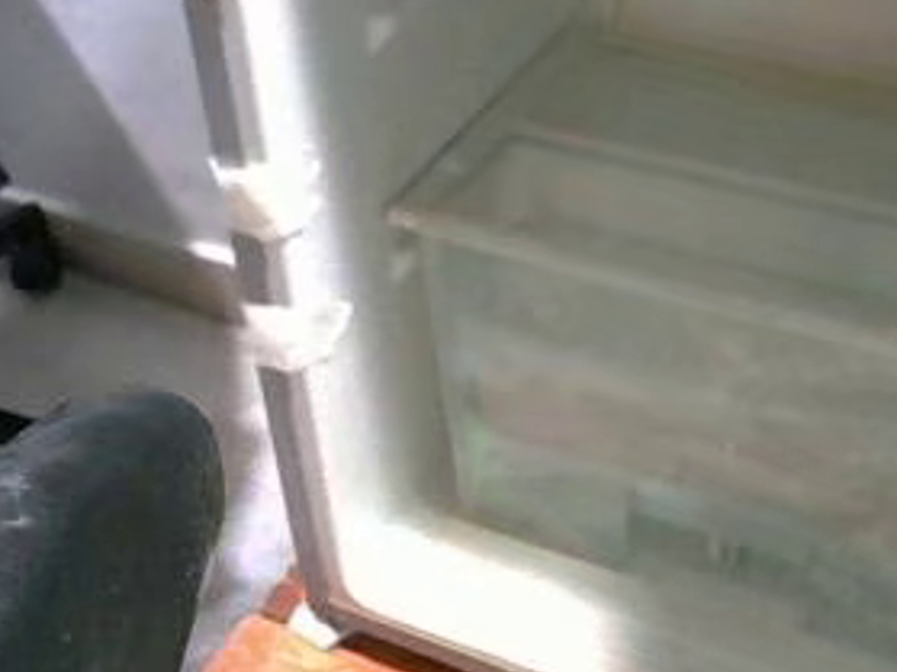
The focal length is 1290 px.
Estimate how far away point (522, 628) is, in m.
0.74
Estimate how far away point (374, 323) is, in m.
0.69
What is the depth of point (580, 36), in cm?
81.8
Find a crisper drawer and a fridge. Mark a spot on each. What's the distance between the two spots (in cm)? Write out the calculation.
Crisper drawer: pixel (750, 384), depth ≈ 64.4 cm
Fridge: pixel (702, 191), depth ≈ 73.0 cm
Gap in the image plane ≈ 10.9 cm
Depth gap = 73.0 − 64.4 = 8.6 cm
Straight-line distance = √(gap in the image plane² + depth gap²) = √(10.9² + 8.6²) = 13.9 cm
